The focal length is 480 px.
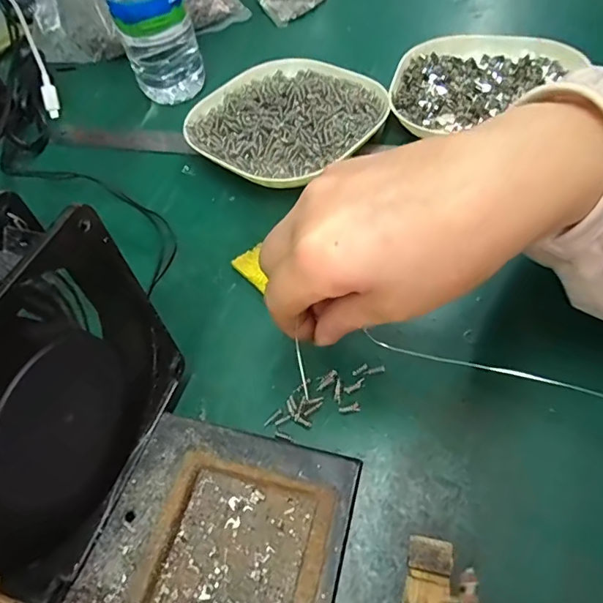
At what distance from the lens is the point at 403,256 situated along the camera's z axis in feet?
0.571

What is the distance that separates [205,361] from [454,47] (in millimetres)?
340

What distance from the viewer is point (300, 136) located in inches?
14.20

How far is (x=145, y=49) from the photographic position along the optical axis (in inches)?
15.37

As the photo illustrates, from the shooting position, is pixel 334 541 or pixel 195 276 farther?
pixel 195 276

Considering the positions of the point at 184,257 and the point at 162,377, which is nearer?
the point at 162,377

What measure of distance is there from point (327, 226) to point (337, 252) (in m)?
0.010

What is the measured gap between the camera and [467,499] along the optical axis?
218 mm

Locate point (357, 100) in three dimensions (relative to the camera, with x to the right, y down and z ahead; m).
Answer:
(0.043, -0.154, 0.370)

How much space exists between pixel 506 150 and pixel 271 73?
1.003ft

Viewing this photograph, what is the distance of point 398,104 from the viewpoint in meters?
0.365

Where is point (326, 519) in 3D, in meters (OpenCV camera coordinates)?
(0.011, 0.095, 0.209)

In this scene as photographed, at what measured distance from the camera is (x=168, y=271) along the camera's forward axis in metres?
0.318

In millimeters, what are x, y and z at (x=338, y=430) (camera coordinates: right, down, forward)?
(19, 65, 242)

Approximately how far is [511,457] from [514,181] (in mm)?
131

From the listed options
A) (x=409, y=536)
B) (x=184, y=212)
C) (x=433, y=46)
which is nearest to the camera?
(x=409, y=536)

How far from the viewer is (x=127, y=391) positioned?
0.715 ft

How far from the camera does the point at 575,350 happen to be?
0.261 m

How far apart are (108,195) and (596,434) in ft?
1.150

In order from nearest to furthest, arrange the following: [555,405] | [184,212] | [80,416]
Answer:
[80,416], [555,405], [184,212]

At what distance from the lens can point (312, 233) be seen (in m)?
0.180

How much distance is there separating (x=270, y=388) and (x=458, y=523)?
4.37 inches

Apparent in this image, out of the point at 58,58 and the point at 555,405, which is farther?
the point at 58,58
